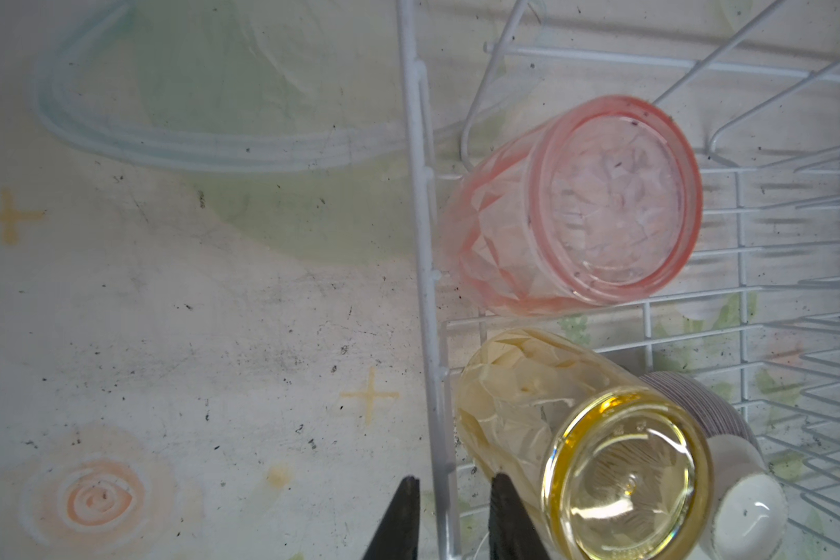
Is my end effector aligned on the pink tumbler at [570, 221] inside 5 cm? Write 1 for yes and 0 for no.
0
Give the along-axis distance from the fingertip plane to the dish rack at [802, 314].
19.1 cm
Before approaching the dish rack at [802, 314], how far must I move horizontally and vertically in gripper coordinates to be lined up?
Right: 29.3 cm / down: 5.4 cm
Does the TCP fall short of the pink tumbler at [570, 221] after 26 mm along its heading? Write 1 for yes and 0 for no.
1
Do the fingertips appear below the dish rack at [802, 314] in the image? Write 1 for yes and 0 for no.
1
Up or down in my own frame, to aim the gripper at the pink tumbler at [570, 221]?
Up
